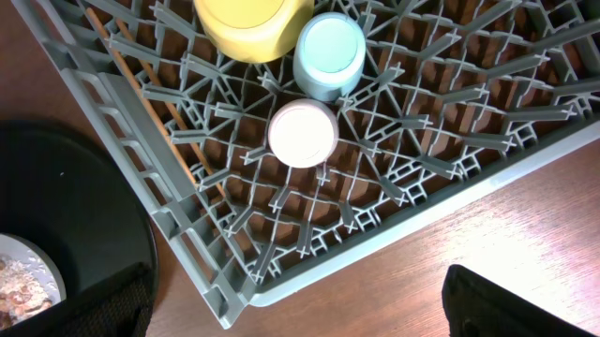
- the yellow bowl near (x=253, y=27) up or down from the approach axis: up
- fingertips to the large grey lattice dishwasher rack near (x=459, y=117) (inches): 13.1
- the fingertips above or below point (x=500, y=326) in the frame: above
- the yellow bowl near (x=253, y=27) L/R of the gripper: left
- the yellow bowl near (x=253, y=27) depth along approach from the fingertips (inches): 8.9
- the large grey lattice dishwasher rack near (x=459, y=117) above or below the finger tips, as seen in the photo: above
